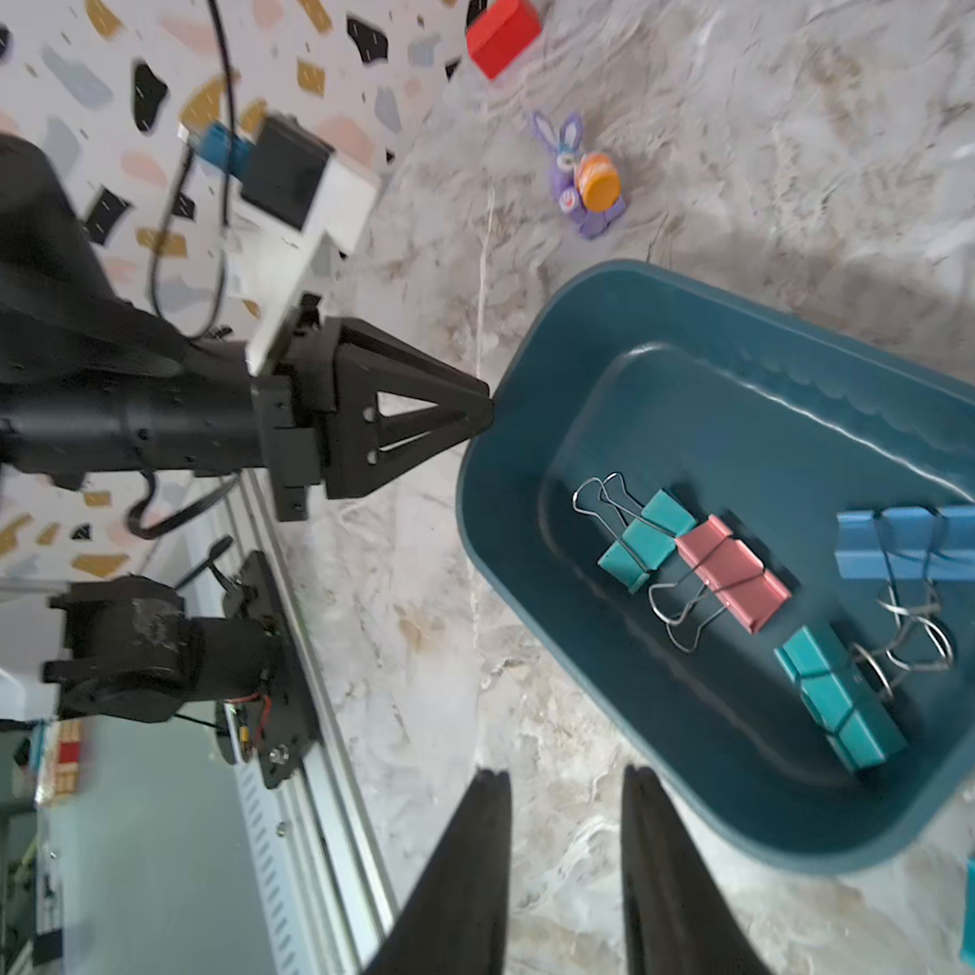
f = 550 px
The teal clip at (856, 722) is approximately 1 in in width.
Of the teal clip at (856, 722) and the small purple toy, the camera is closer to the teal clip.
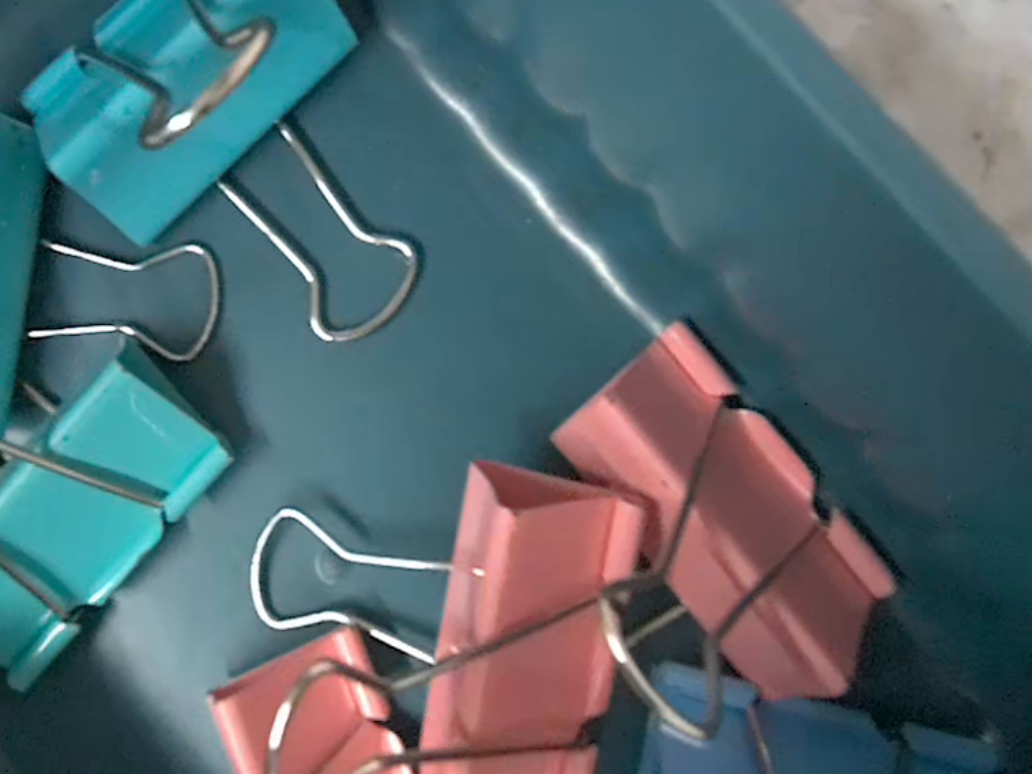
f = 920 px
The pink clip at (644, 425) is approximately 1 in in width.
